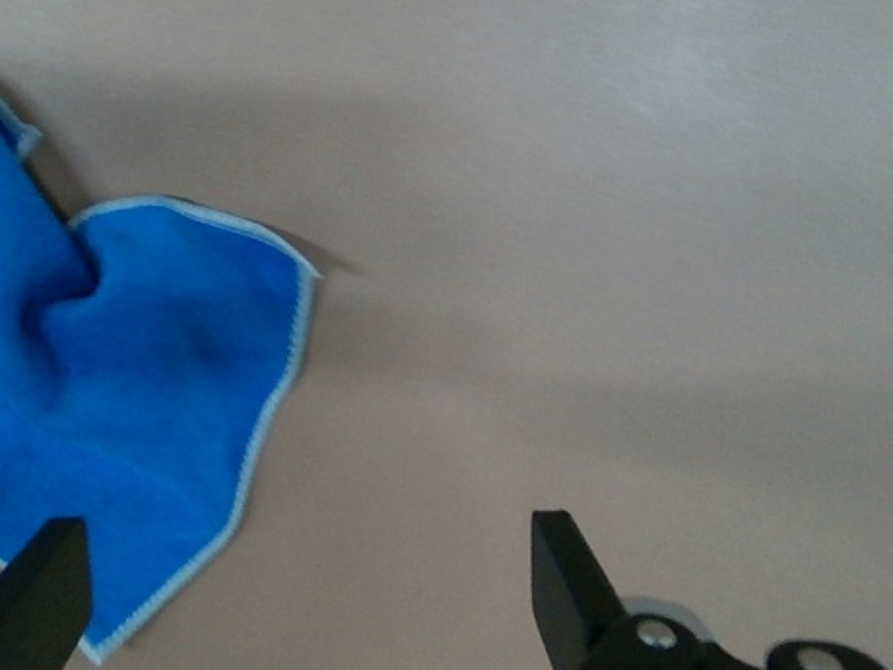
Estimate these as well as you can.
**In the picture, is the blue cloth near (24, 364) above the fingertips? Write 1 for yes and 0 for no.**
1

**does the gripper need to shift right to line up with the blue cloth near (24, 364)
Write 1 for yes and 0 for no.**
0

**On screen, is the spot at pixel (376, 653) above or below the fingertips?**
below

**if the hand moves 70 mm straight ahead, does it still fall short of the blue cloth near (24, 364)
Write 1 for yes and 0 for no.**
1

